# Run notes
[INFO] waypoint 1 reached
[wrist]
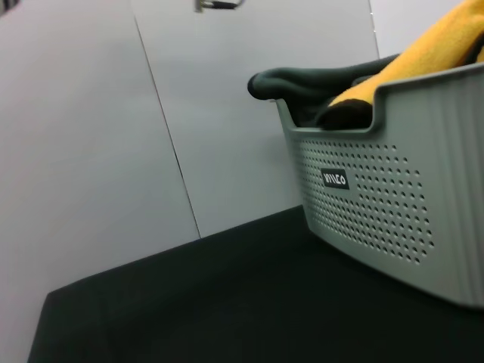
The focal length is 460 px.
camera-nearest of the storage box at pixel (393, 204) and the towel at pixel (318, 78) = The storage box.
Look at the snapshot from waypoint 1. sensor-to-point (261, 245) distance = 64.9 cm.
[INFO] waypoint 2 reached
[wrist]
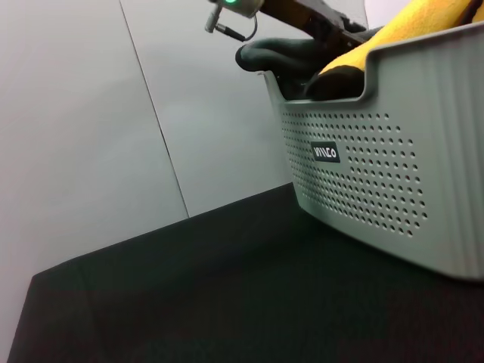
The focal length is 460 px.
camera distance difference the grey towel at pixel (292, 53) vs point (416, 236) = 14.6 cm.
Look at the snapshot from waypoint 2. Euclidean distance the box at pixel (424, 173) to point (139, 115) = 44.9 cm.
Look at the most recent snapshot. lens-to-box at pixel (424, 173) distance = 35.4 cm.
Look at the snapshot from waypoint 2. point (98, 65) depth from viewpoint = 65.3 cm.
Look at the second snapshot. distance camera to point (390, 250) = 43.3 cm.
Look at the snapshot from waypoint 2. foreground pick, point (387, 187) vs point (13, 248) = Point (387, 187).
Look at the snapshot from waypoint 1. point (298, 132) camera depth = 53.5 cm.
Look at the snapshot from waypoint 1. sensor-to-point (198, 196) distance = 73.2 cm.
